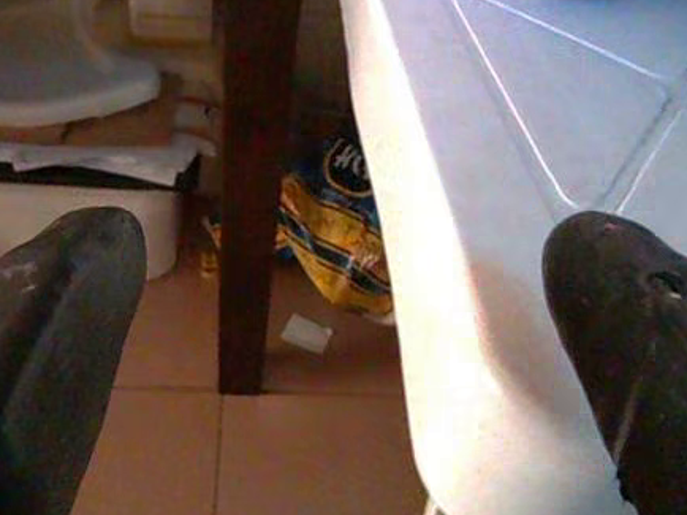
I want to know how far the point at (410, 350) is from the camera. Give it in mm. approximately 155 millimeters
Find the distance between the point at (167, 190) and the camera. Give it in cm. approximately 88.3 centimeters
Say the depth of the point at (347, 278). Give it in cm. approximately 87.2 centimeters
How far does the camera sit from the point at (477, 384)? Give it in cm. approximately 12.4 centimeters
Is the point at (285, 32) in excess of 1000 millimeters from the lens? no
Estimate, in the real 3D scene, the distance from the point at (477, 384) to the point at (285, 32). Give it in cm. approximately 44.0 centimeters
